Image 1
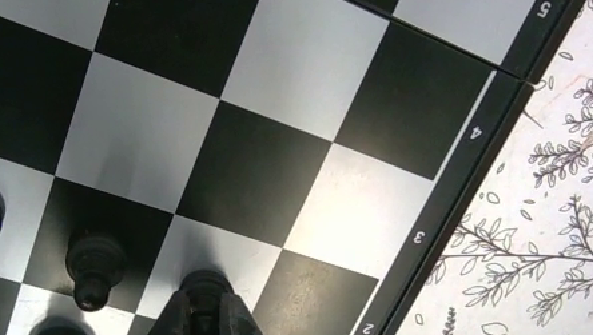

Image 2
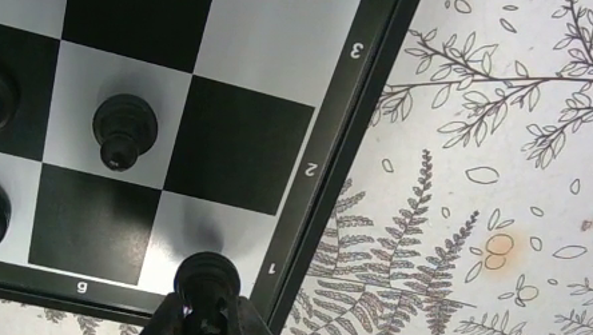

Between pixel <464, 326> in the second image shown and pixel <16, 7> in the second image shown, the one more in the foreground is pixel <16, 7> in the second image shown.
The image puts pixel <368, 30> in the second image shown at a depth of 14 cm.
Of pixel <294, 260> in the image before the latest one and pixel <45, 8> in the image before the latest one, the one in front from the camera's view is pixel <45, 8> in the image before the latest one.
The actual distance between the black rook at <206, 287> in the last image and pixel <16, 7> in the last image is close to 8 cm.
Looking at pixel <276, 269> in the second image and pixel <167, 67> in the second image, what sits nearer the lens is pixel <167, 67> in the second image.
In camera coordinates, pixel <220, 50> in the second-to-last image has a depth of 14 cm.
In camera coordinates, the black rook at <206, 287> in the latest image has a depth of 14 cm.
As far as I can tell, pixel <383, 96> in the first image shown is 15 cm from the camera.
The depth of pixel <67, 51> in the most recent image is 13 cm.
